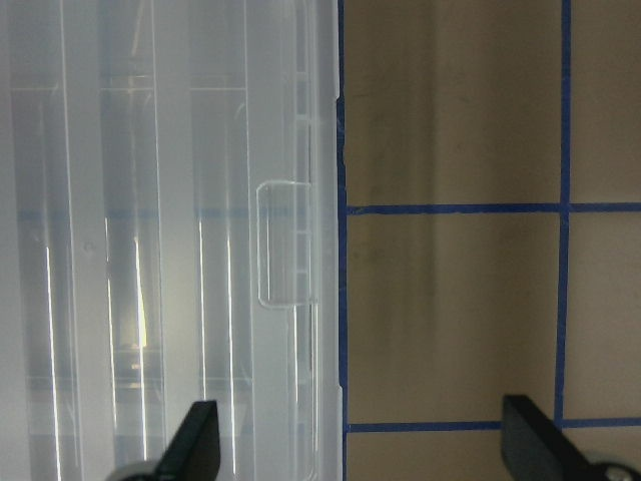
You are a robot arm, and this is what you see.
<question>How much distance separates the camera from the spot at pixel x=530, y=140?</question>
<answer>~49.0 centimetres</answer>
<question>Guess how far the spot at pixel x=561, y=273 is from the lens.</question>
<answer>~50.1 centimetres</answer>
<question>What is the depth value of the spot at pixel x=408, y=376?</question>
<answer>~50.7 centimetres</answer>
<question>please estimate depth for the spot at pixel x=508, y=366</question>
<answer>~50.8 centimetres</answer>
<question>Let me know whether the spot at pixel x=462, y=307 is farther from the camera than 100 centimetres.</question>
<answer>nope</answer>
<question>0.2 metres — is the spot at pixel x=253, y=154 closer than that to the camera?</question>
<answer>nope</answer>
